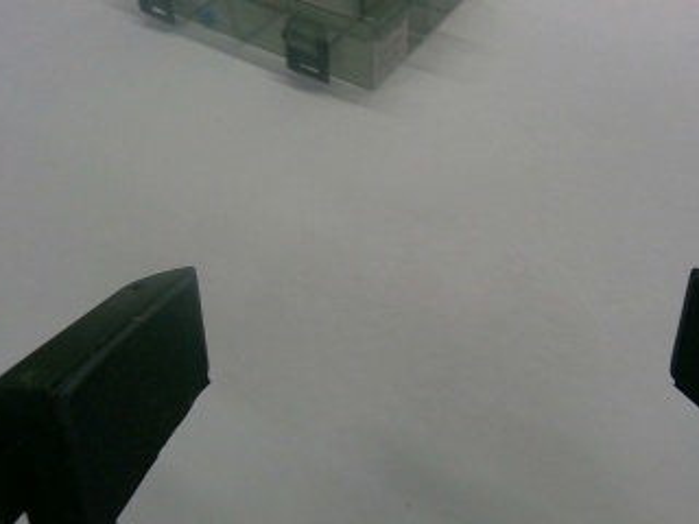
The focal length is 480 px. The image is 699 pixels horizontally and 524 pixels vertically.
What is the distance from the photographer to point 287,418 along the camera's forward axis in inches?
6.83

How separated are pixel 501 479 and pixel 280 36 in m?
0.249

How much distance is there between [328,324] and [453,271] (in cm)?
5.7

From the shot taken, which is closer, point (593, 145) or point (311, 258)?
point (311, 258)

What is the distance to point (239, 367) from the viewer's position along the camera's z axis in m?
0.185

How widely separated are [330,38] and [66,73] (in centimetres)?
16.2

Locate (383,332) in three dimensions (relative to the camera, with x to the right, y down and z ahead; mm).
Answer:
(14, 28, 189)

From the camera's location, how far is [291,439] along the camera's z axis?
16.9 cm

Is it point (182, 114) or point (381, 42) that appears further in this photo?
point (182, 114)

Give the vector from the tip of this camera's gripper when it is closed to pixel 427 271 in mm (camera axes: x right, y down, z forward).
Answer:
(15, -2, 91)

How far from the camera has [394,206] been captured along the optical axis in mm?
223

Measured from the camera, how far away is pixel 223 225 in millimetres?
223

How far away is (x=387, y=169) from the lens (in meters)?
0.236

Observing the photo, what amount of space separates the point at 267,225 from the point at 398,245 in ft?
0.199

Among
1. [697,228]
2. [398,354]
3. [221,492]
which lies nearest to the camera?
[221,492]

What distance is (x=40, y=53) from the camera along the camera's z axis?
0.305 metres

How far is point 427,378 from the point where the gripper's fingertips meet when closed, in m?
0.077

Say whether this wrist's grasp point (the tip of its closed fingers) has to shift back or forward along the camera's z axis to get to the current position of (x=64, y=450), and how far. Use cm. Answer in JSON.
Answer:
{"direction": "back", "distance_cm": 5.1}

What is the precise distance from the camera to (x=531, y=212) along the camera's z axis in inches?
8.52

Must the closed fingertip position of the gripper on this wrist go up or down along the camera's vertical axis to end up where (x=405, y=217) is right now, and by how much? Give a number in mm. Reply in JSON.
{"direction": "up", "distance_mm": 27}

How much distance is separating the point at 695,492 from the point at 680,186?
143 millimetres

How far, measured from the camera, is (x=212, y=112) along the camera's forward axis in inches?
10.50

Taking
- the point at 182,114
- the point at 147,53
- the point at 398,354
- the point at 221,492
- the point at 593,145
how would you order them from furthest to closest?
the point at 147,53, the point at 182,114, the point at 593,145, the point at 398,354, the point at 221,492

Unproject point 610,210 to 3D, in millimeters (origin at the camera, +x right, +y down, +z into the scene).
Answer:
(124, -24, 214)

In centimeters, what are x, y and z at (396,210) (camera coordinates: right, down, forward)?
(2.2, -2.4, 22.1)

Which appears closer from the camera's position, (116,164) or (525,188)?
(525,188)

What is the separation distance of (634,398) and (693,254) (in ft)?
0.259
